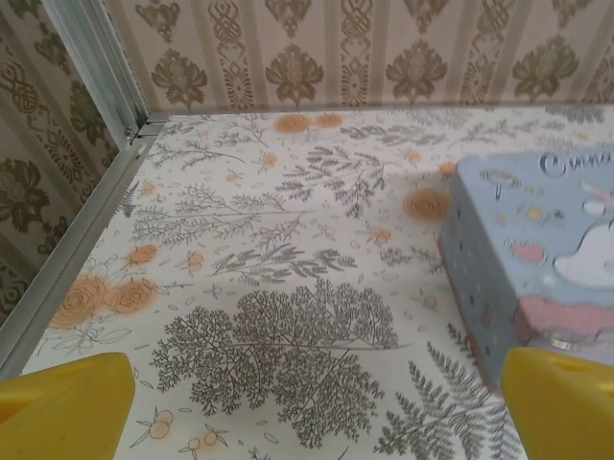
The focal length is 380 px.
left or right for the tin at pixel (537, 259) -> right
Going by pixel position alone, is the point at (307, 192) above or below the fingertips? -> above
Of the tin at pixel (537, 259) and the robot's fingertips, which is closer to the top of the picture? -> the tin at pixel (537, 259)
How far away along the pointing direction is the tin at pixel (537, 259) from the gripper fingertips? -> approx. 8.7 cm
